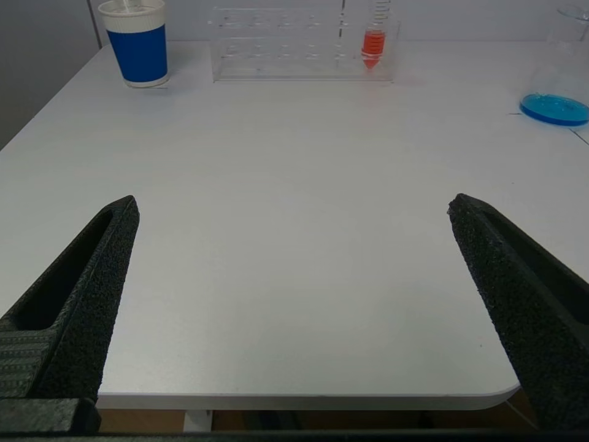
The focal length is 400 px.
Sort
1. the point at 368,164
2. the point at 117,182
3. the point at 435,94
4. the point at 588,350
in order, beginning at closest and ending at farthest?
the point at 588,350 → the point at 117,182 → the point at 368,164 → the point at 435,94

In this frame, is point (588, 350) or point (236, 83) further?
point (236, 83)

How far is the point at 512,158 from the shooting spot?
396 millimetres

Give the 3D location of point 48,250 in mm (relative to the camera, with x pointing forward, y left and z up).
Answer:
(278, 181, -22)

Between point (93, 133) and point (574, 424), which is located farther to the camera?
point (93, 133)

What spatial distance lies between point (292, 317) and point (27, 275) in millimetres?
185

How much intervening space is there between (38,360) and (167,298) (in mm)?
192

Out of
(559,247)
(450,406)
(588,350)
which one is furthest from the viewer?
(559,247)

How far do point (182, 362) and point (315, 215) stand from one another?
15.4 centimetres

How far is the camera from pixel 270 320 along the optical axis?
243 millimetres

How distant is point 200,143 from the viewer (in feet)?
1.307

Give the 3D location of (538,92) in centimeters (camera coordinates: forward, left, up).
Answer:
(45.9, -27.2, 14.4)

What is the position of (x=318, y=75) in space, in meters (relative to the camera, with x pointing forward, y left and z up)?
(0.538, -0.031, 0.197)

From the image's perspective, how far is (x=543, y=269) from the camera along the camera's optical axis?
9.1cm

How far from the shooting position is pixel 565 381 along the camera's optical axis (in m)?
0.076

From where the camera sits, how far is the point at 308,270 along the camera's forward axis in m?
0.275

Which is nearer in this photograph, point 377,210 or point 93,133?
point 377,210

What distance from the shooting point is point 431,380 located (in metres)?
0.220

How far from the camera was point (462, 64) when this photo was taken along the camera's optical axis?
592 mm

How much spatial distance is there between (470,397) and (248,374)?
4.66 inches

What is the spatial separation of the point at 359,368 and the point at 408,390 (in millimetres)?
27

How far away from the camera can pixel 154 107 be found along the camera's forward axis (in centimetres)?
45.8

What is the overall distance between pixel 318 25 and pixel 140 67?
25.3cm
